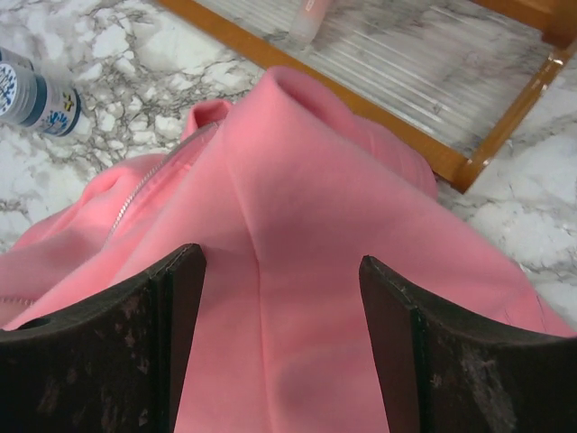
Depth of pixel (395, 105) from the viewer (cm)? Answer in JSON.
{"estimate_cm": 28.6}
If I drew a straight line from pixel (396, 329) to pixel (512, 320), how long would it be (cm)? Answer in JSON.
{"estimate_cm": 15.6}
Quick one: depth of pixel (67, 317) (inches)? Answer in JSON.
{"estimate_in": 3.1}
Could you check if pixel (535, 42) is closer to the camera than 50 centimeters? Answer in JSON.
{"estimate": true}
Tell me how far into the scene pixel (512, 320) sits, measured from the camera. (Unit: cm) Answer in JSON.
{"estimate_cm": 21.0}
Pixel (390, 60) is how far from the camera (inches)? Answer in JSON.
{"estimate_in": 11.4}
